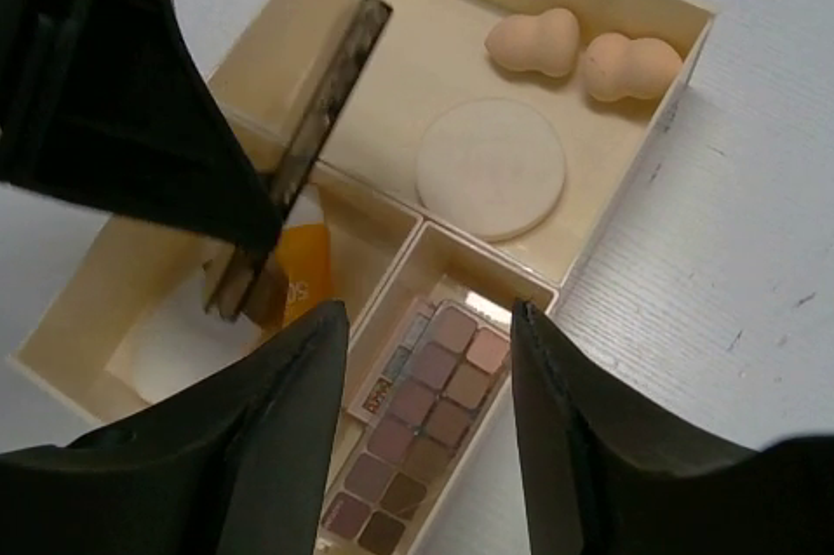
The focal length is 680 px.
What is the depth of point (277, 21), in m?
0.394
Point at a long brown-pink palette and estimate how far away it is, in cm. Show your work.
Pixel: (439, 378)
Edges: (346, 539), (473, 313)
Size in the image = sqrt((473 - 346)^2 + (539 - 313)^2) = 259 px
Actual size ≈ 12.8 cm
Distance from the camera = focal length * actual size / size in the image = 680 * 12.8 / 259 = 33.6 cm
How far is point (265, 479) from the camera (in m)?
0.088
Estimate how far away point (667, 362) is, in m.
0.367
